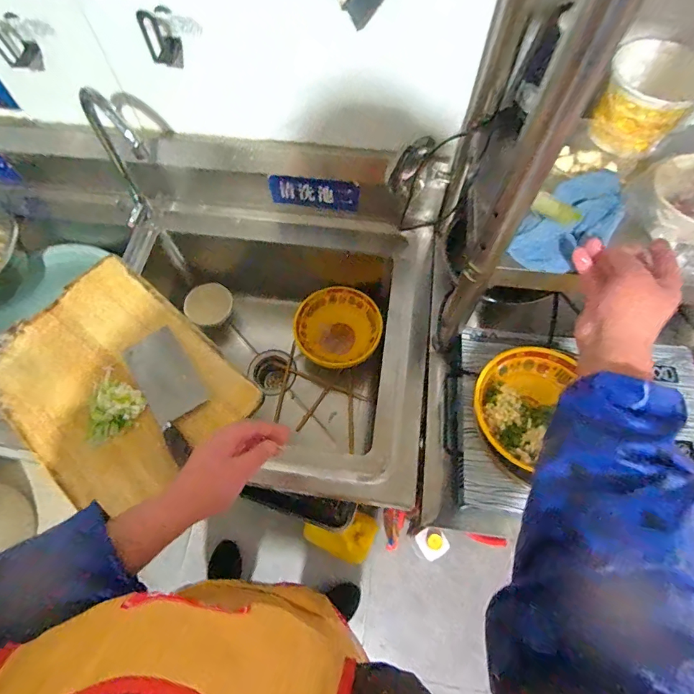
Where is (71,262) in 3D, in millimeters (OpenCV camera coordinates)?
(-651, -199, 953)

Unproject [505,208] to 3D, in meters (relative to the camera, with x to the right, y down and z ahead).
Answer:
(0.160, -0.140, 0.415)

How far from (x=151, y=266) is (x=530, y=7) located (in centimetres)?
80.4

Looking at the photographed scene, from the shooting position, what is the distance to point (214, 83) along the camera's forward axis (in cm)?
75.0

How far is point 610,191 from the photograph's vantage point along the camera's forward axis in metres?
0.512

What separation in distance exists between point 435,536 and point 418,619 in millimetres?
288

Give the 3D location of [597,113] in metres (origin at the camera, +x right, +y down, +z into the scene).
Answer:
(0.328, -0.306, 0.545)

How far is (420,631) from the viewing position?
3.681 ft

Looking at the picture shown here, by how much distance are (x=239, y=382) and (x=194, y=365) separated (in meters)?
0.082

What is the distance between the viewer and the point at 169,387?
66.9 cm

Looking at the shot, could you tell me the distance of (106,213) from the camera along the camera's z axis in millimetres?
952

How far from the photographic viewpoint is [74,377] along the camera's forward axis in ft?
2.270

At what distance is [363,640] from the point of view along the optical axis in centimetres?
114.6

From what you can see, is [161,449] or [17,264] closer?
[161,449]

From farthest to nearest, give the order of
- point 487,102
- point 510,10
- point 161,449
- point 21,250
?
point 21,250 > point 161,449 > point 487,102 > point 510,10

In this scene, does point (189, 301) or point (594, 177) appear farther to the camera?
point (189, 301)

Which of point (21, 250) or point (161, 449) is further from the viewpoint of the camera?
point (21, 250)

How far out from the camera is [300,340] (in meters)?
0.905

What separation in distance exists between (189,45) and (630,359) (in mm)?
796

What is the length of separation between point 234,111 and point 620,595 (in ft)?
2.980

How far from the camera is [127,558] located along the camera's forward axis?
353 millimetres

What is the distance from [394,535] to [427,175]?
3.184ft

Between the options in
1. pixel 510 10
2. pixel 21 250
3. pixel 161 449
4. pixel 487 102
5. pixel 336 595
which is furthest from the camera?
pixel 336 595
